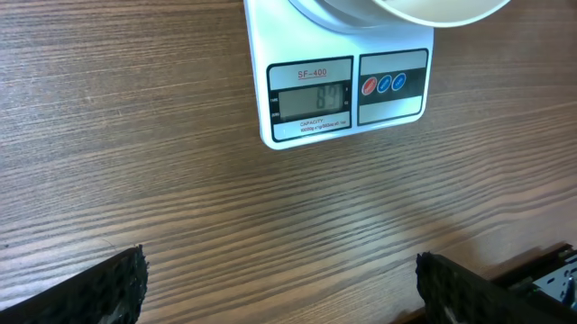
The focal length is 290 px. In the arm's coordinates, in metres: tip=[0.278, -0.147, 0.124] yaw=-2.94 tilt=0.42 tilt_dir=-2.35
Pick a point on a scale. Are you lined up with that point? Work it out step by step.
Scale: pixel (341, 63)
Going straight down, the gripper lands at: (223, 167)
Offset right in the image ≈ 0.084 m
Offset up in the image ≈ 0.077 m
Image right, in the arm's axes = (cos(yaw), sin(yaw)) = (cos(-2.94), sin(-2.94)) = (-0.980, -0.200)
Image up, in the arm's axes = (-sin(yaw), cos(yaw)) = (0.200, -0.980)
Move = offset right × image right + offset up × image up = 0.084 × (-0.980, -0.200) + 0.077 × (0.200, -0.980) = (-0.067, -0.092) m
Target = tip + move = (0.278, -0.147) + (-0.067, -0.092) = (0.211, -0.239) m
Distance to move = √((-0.067)² + (-0.092)²) = 0.114 m
Lined up (within 0.02 m)? 0.114 ≥ 0.02, so no
